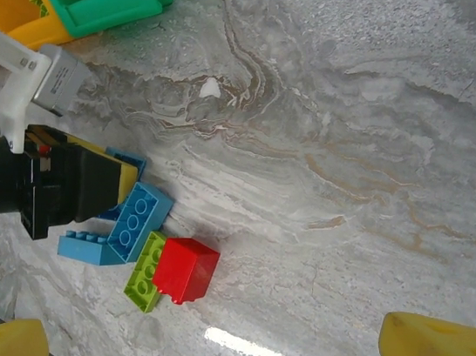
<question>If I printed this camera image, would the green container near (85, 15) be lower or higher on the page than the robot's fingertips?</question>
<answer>higher</answer>
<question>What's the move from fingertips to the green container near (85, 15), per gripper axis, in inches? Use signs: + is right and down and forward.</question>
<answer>[-4.7, -3.8, 12.0]</answer>
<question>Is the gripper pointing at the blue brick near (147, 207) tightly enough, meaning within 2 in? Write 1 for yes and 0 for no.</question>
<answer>0</answer>
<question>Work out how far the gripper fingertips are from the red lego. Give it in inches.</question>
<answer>6.0</answer>
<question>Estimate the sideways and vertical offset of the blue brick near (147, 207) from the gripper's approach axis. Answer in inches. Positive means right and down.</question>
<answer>[-2.1, 2.1]</answer>
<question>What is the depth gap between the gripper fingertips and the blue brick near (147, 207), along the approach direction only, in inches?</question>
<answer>7.4</answer>
